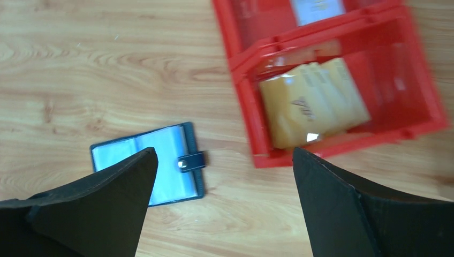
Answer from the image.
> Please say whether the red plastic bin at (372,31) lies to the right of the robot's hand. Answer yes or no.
Yes.
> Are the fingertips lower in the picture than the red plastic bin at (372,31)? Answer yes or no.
Yes.
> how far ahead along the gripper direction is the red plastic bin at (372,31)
140 mm or so.
